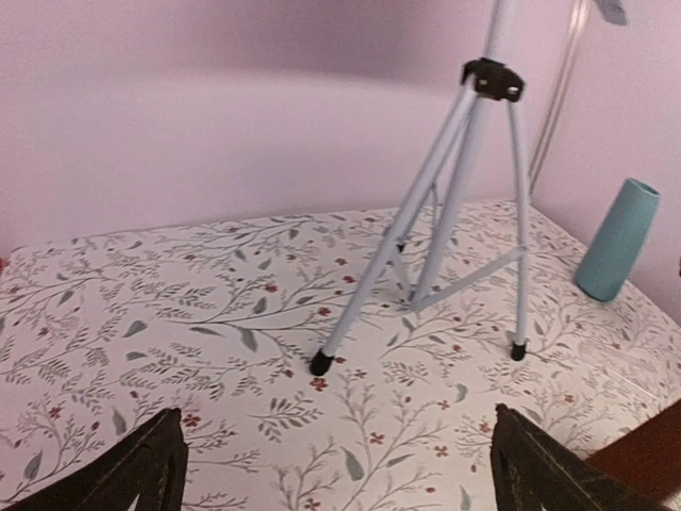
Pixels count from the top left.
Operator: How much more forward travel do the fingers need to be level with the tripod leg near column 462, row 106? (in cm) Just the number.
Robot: 23.5
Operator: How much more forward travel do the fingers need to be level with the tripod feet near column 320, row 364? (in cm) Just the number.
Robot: 20.0
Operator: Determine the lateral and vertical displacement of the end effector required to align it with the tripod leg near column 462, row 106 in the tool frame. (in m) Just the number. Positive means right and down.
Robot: (0.102, -0.077)
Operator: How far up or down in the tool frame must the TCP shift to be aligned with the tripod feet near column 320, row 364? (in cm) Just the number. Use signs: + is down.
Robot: 16.1
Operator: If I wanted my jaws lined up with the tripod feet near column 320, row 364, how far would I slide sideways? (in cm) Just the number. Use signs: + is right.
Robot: -1.7
